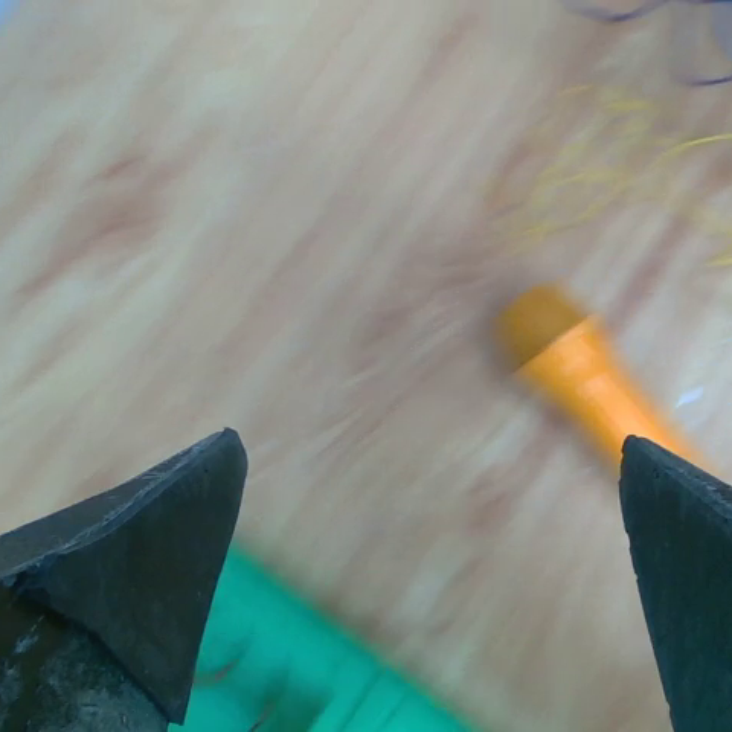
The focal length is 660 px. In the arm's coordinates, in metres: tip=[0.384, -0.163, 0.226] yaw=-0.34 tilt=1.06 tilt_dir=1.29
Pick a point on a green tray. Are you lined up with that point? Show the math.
Green tray: at (343, 697)
Spot straight below the gripper: (470, 469)
Error right in the image ≈ -0.056 m
Error up in the image ≈ -0.106 m
Image right, in the arm's axes = (cos(yaw), sin(yaw)) = (cos(-0.34), sin(-0.34)) = (0.943, -0.333)
Image up, in the arm's axes = (-sin(yaw), cos(yaw)) = (0.333, 0.943)
Move = error right × image right + error up × image up = -0.056 × (0.943, -0.333) + (-0.106) × (0.333, 0.943) = (-0.088, -0.081) m
Target = tip + move = (0.384, -0.163) + (-0.088, -0.081) = (0.296, -0.244) m
Distance to move = √((-0.088)² + (-0.081)²) = 0.120 m
Lined up (within 0.02 m)? 0.120 ≥ 0.02, so no
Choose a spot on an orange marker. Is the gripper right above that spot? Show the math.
Orange marker: at (554, 339)
Spot straight below the gripper: (470, 469)
Error right in the image ≈ 0.042 m
Error up in the image ≈ 0.061 m
Image right, in the arm's axes = (cos(yaw), sin(yaw)) = (cos(-0.34), sin(-0.34)) = (0.943, -0.333)
Image up, in the arm's axes = (-sin(yaw), cos(yaw)) = (0.333, 0.943)
Move = error right × image right + error up × image up = 0.042 × (0.943, -0.333) + 0.061 × (0.333, 0.943) = (0.060, 0.044) m
Target = tip + move = (0.384, -0.163) + (0.060, 0.044) = (0.444, -0.119) m
Distance to move = √(0.060² + 0.044²) = 0.074 m
Lined up (within 0.02 m)? 0.074 ≥ 0.02, so no
